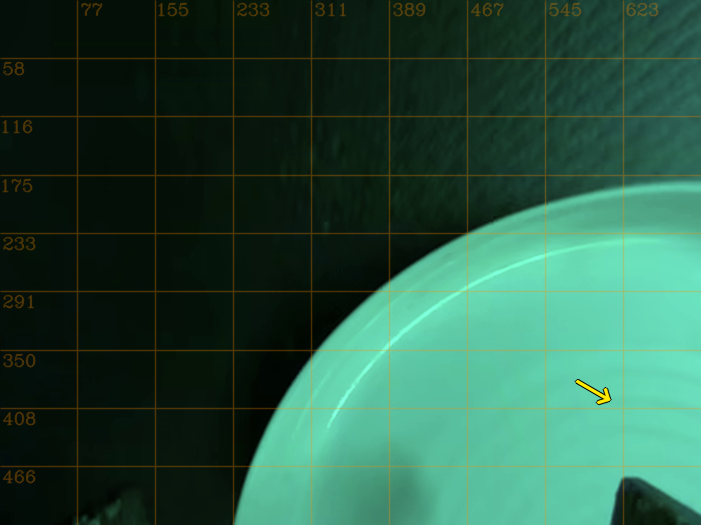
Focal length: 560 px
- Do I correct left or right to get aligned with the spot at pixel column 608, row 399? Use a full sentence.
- Relative to the gripper, the spot at pixel column 608, row 399 is on the right.
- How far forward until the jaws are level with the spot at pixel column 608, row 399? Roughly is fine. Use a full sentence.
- Depth-wise, along the approach, the spot at pixel column 608, row 399 lies in front of the fingers by 4 centimetres.
